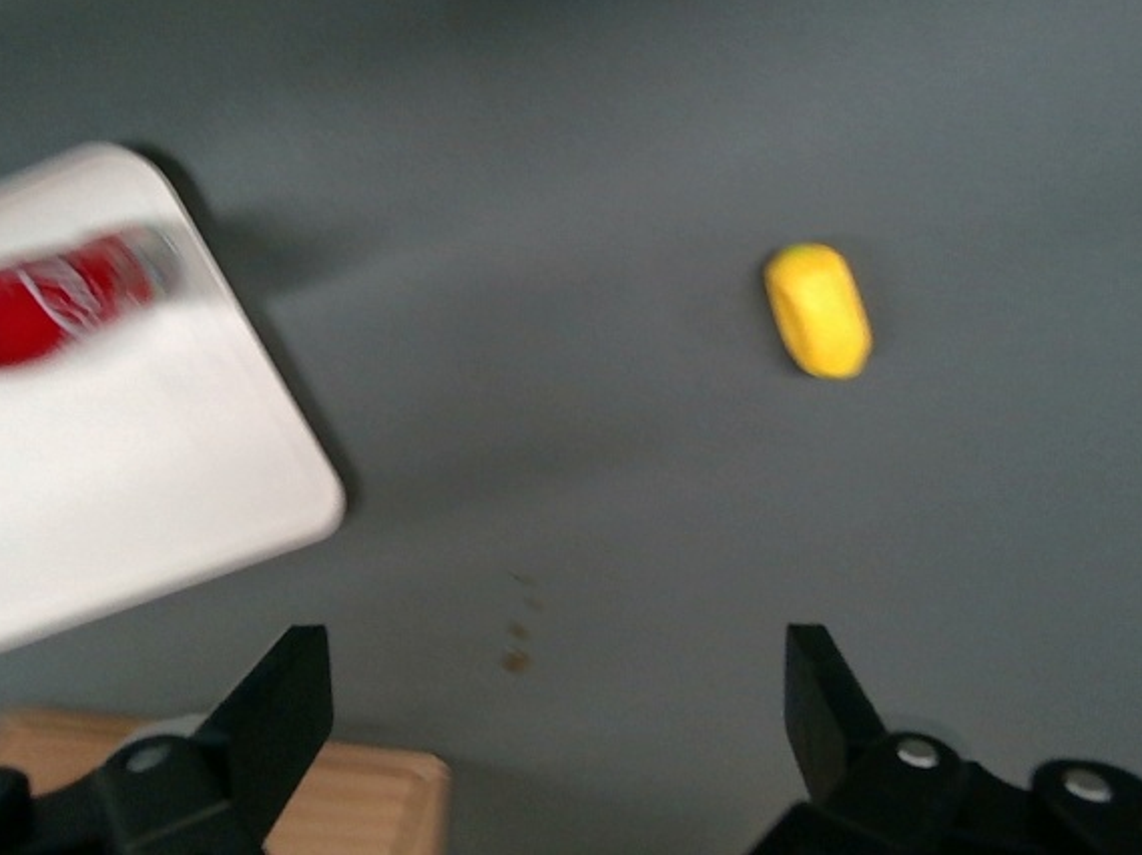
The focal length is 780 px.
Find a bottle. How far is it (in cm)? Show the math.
Location: (19, 312)
Endpoints: (45, 256), (70, 343)
Size in the image = √((70 − 45)² + (343 − 256)²) = 91 px
Physical size ≈ 4.4 cm
Distance = focal length × physical size / size in the image = 780 × 4.4 / 91 = 37.7 cm
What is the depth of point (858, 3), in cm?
40.9
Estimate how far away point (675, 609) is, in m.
0.55
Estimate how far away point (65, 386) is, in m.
0.48
